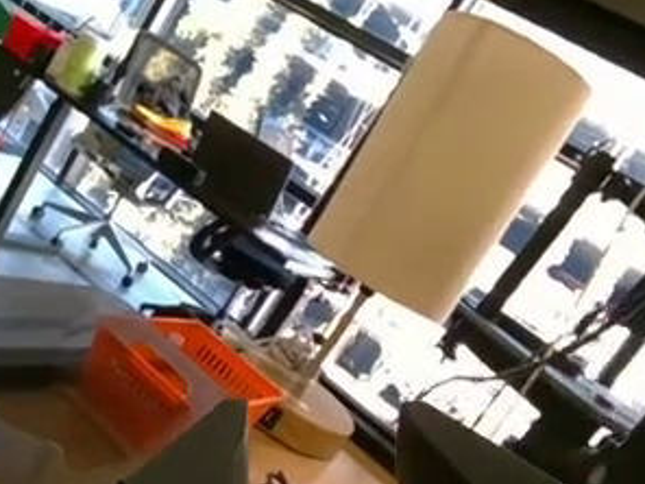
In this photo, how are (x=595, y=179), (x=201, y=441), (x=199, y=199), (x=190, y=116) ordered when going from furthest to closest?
(x=190, y=116)
(x=199, y=199)
(x=595, y=179)
(x=201, y=441)

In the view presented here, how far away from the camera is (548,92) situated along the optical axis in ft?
2.04

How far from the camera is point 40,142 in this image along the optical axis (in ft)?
9.64

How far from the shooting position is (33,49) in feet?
8.36

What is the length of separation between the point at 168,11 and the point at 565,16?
7.016ft

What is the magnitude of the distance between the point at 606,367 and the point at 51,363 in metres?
1.18

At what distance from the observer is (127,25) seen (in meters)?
4.22

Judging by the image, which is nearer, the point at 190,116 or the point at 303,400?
the point at 303,400

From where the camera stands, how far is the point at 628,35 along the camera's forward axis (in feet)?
11.45

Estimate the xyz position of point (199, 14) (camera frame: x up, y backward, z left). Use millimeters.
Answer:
(1289, -4101, 714)

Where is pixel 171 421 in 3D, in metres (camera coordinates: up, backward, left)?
(-0.123, -0.468, 0.104)

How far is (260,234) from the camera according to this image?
90.43 inches

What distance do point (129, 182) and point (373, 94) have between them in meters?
1.37

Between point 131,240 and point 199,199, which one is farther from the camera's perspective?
point 131,240

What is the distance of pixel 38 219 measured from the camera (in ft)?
11.89

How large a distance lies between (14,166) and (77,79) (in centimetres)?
108.7

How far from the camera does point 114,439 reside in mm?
469

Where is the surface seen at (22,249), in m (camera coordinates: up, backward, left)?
(-0.034, -3.151, 1.387)

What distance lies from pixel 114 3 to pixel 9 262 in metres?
2.02

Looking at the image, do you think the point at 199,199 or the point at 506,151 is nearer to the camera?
the point at 506,151

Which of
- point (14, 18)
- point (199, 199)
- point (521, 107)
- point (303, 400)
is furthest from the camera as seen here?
point (14, 18)

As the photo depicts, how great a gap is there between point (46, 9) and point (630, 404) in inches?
165.21

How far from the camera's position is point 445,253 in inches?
25.20
